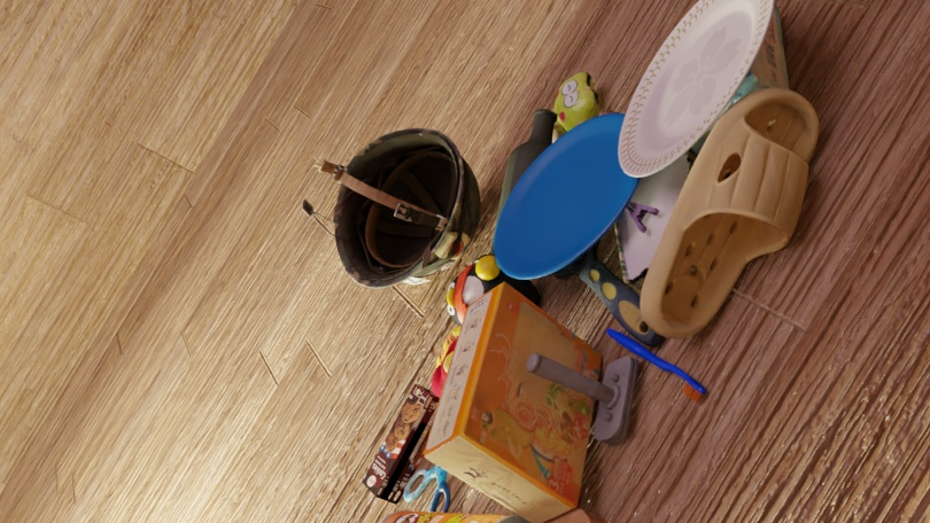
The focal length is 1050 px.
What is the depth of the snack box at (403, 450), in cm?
132.0
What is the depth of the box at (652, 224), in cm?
112.4
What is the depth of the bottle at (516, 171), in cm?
131.2
